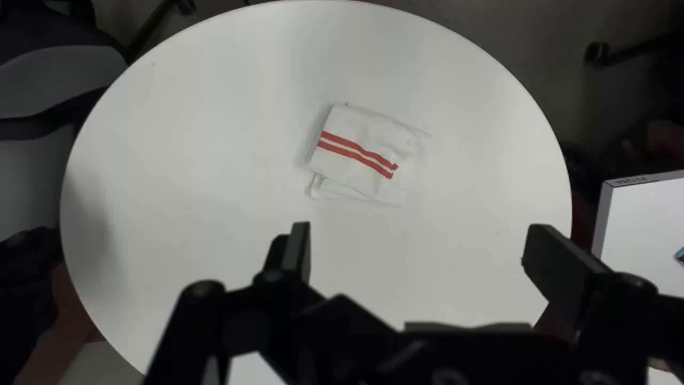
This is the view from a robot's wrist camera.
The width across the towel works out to 16.1cm.
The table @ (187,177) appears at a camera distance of 64.1cm.
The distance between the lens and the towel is 61.9cm.
